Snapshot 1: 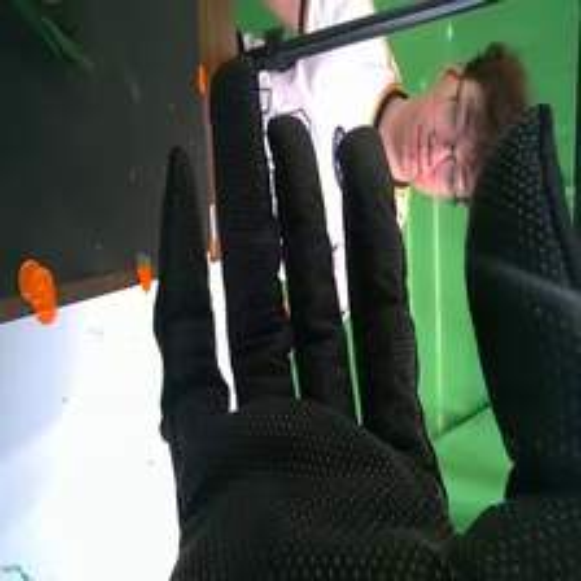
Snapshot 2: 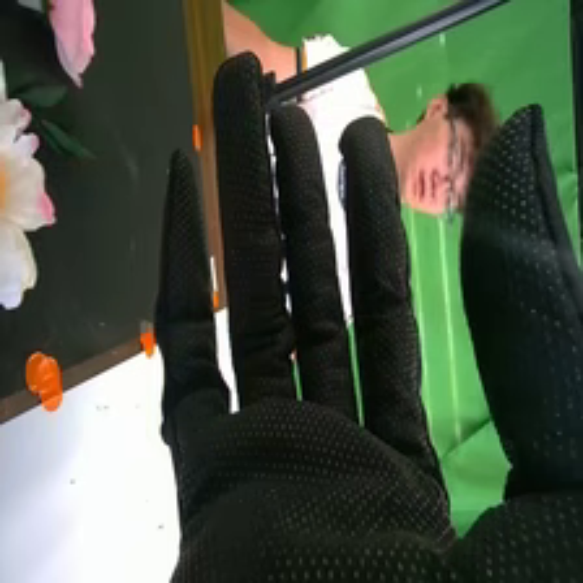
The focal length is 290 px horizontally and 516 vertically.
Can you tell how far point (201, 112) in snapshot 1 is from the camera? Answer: 32.6 cm.
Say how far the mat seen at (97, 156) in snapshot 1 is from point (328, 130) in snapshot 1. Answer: 64.8 cm.
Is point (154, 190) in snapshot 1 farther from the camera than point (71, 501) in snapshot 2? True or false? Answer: True.
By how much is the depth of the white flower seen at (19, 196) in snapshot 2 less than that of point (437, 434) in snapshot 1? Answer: 105.1 cm.
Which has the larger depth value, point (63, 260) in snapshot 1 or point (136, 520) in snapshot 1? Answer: Point (136, 520) in snapshot 1.
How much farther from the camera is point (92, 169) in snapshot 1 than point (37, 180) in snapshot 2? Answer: 3.9 cm.
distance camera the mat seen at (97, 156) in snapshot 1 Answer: 19.2 cm.
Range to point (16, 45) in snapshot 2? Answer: 16.6 cm.
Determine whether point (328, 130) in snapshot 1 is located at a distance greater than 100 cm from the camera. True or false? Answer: False.
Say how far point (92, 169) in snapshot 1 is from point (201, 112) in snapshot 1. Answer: 15.6 cm.
